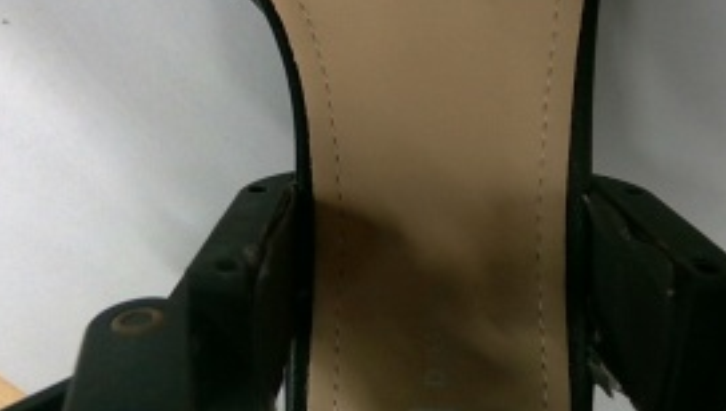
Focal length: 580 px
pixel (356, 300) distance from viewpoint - 8.9 cm
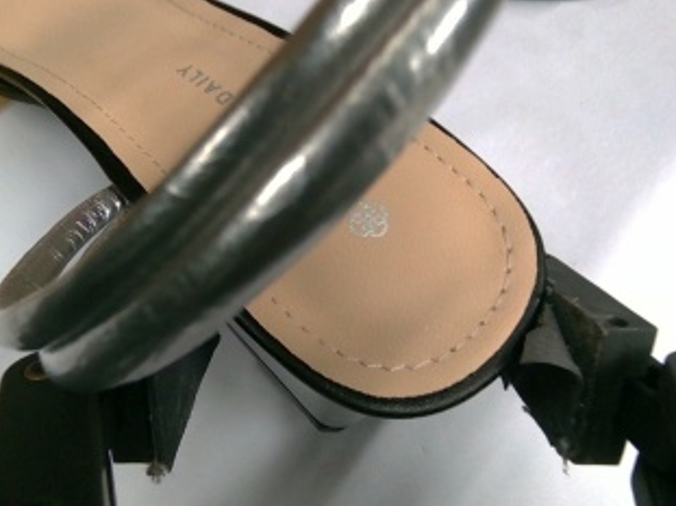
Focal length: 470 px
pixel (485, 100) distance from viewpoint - 16.4 cm
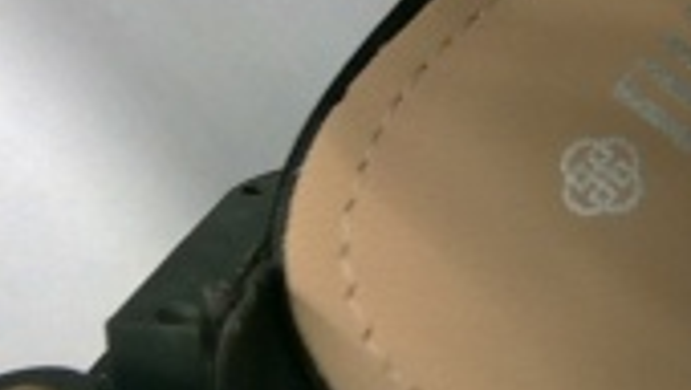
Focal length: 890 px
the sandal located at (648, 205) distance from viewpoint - 7.4 cm
